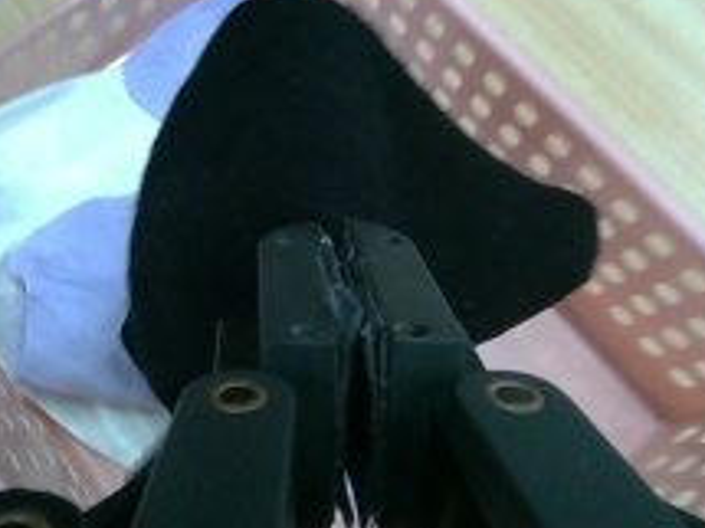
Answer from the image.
the point at (434, 40) depth from viewpoint: 10.3 in.
range the point at (96, 86) to the point at (647, 506): 11.6 in.
closer to viewer the point at (680, 188) vs the point at (647, 506): The point at (647, 506).
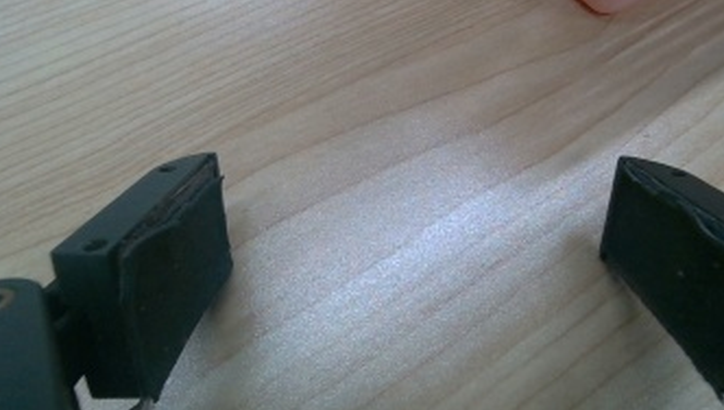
the point at (439, 278) depth from viewpoint: 4.1 in.
range the point at (565, 199) to the point at (439, 278): 1.4 in.
closer to viewer the point at (347, 267) vs the point at (284, 40): The point at (347, 267).
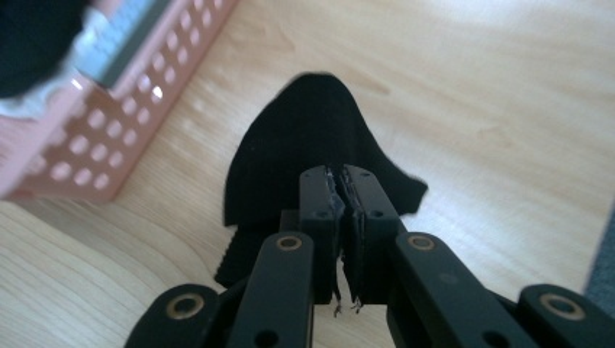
the point at (501, 45) depth from viewpoint: 8.3 in.
range the point at (591, 142) to the point at (390, 183): 5.2 in.
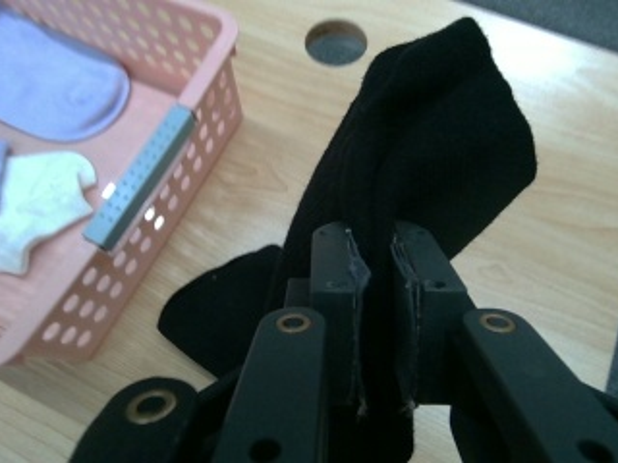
the point at (267, 350) depth from viewpoint: 2.4 in.
range the point at (485, 145) to the point at (369, 394): 2.4 in.
